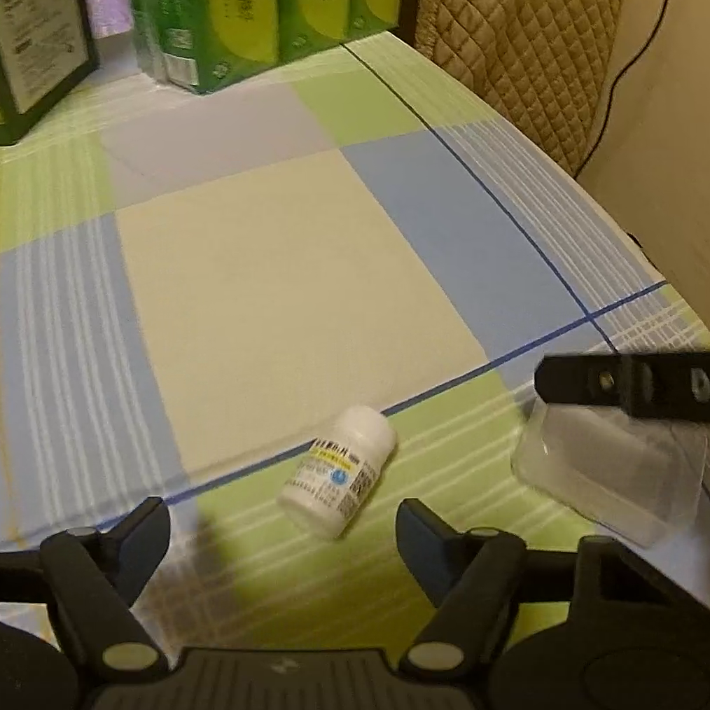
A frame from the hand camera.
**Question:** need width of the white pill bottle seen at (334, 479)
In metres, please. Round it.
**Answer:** around 0.03 metres

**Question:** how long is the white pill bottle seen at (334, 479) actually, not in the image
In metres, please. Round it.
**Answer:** around 0.05 metres

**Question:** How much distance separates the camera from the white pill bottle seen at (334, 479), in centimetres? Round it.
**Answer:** around 18 centimetres

